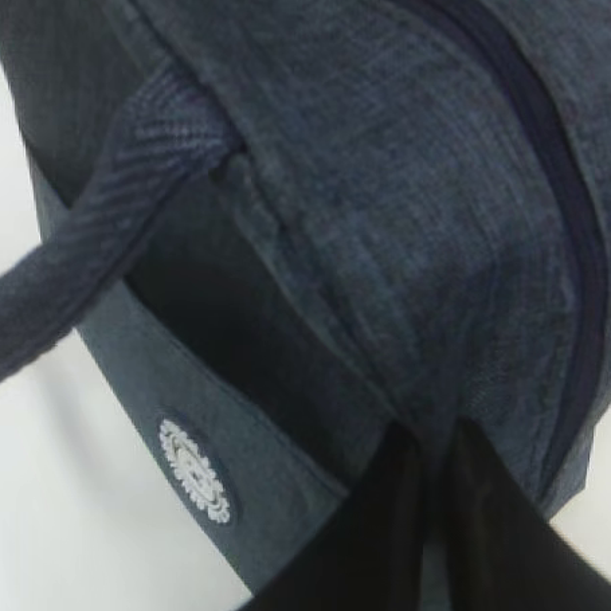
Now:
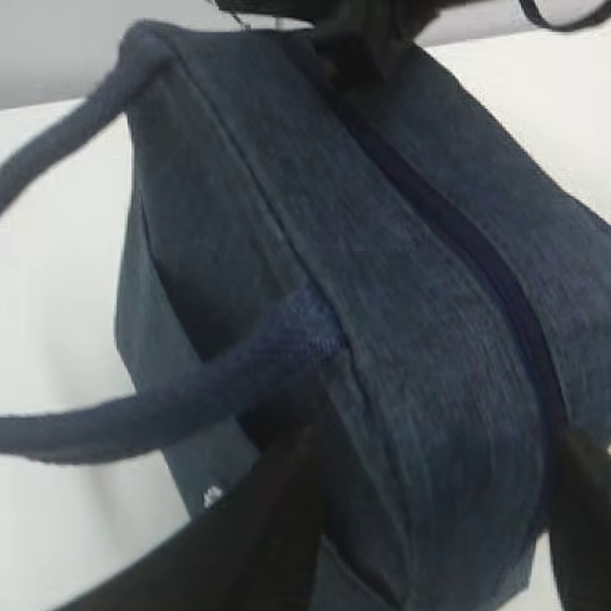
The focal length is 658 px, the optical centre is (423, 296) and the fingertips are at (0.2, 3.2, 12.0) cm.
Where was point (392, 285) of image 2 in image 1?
[318, 77]
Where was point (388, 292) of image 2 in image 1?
[311, 86]
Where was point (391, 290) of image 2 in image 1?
[316, 84]
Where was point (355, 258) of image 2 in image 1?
[256, 46]
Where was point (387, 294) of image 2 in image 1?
[309, 90]
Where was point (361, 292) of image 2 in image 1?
[264, 82]
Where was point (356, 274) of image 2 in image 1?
[257, 64]
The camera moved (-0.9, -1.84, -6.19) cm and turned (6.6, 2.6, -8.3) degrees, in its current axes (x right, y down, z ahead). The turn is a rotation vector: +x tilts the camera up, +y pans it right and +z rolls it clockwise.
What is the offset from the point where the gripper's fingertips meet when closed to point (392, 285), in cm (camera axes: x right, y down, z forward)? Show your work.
Match in image 1: (318, 77)
Lens distortion: small
With the camera's turn undone = (318, 77) rotated by (-6.6, -2.6, 8.3) degrees = (318, 142)
Disparity in y = 142 - 285 = -143 px
Pixels from centre = 142 - 296 = -154 px
Depth = (focal length · move down - pixels from centre · move ahead) / disparity = (658 · (-1.84) - (-154) · (-6.19)) / (-143) = (-1210.72 - 953.26) / (-143) = -2163.98 / (-143) = 15.1 cm
Right of the camera = (x - centre x) · depth / focal length = (392 - 423) · 15.1 / 658 = -0.7 cm
Down from the camera = (y - centre y) · depth / focal length = (285 - 296) · 15.1 / 658 = -0.3 cm
Offset = (right, down, depth) - fingertips = (-0.7, -0.3, 15.1) - (0.2, 3.2, 12.0) = (-0.9, -3.5, 3.1) cm
Is that point where the fingertips would close? no
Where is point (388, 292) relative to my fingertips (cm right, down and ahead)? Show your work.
Match in image 1: (311, 86)
Lens distortion: small
With the camera's turn undone = (311, 86) rotated by (-6.6, -2.6, 8.3) degrees = (310, 150)
Disparity in y = 150 - 292 = -142 px
Pixels from centre = 150 - 296 = -146 px
Depth = (focal length · move down - pixels from centre · move ahead) / disparity = (658 · (-1.84) - (-146) · (-6.19)) / (-142) = (-1210.72 - 903.74) / (-142) = -2114.46 / (-142) = 14.9 cm
Right of the camera = (x - centre x) · depth / focal length = (388 - 423) · 14.9 / 658 = -0.8 cm
Down from the camera = (y - centre y) · depth / focal length = (292 - 296) · 14.9 / 658 = -0.1 cm
Offset = (right, down, depth) - fingertips = (-0.8, -0.1, 14.9) - (0.2, 3.2, 12.0) = (-1.0, -3.3, 2.9) cm
Is that point where the fingertips would close? no
